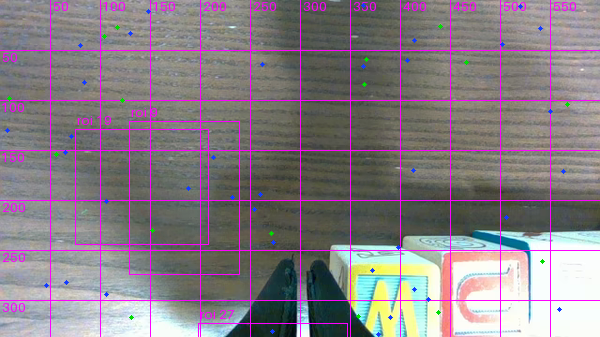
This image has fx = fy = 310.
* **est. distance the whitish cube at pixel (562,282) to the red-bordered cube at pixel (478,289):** 1.2 inches.
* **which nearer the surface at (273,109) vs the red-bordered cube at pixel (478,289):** The red-bordered cube at pixel (478,289).
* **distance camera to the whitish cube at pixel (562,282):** 3.8 inches.
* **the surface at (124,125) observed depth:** 4.6 inches.
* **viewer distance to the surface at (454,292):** 3.7 inches.
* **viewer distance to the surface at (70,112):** 4.5 inches.
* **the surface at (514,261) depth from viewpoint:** 3.7 inches.
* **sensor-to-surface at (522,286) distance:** 3.7 inches.
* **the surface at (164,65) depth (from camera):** 4.7 inches.
